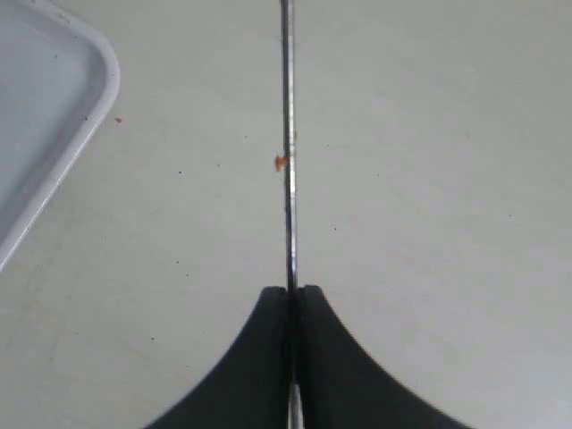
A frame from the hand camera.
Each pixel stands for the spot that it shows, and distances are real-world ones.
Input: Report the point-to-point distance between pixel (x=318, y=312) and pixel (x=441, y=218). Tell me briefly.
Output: Straight-line distance, pixel (x=318, y=312) to pixel (x=441, y=218): 16.9 centimetres.
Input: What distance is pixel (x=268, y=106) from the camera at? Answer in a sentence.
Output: The estimated depth of pixel (x=268, y=106) from the camera is 24.3 centimetres.
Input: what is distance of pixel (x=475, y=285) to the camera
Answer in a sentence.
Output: From where the picture was taken, pixel (x=475, y=285) is about 24.4 centimetres away.
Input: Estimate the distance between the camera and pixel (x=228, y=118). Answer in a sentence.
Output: Measured from the camera, pixel (x=228, y=118) is 23.9 centimetres away.
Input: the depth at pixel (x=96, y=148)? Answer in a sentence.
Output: From the viewpoint of this photo, pixel (x=96, y=148) is 22.8 centimetres away.
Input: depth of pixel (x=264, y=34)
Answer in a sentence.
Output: From the look of it, pixel (x=264, y=34) is 24.9 centimetres from the camera.
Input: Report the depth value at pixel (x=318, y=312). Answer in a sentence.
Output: The z-distance from the camera to pixel (x=318, y=312) is 9.9 centimetres.
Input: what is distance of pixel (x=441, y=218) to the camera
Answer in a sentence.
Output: Along the camera's viewing axis, pixel (x=441, y=218) is 24.7 centimetres out.
